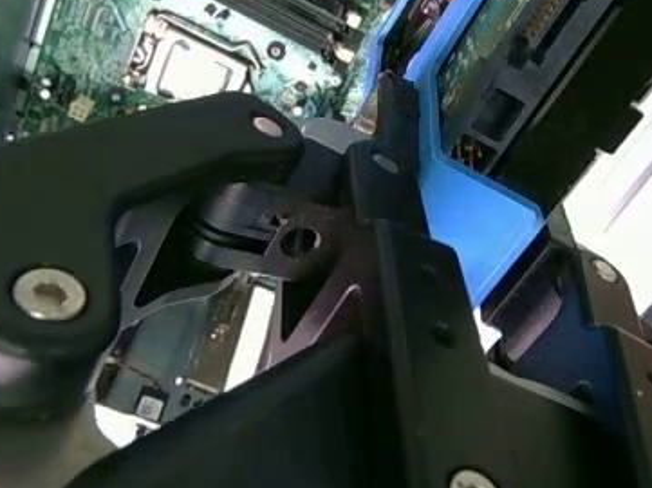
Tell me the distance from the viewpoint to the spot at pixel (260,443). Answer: The depth is 69 millimetres.
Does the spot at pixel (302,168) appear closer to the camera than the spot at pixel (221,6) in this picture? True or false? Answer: True
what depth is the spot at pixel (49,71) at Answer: Estimated at 447 millimetres.
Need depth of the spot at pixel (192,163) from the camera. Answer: Around 95 millimetres.
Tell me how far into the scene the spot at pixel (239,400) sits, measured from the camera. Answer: The spot at pixel (239,400) sits about 73 millimetres away.
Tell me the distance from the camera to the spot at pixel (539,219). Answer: The camera is 128 millimetres from the spot at pixel (539,219).
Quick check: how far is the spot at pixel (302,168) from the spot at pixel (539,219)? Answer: Straight line: 46 millimetres.
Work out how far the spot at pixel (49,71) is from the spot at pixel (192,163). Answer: 394 millimetres or so.
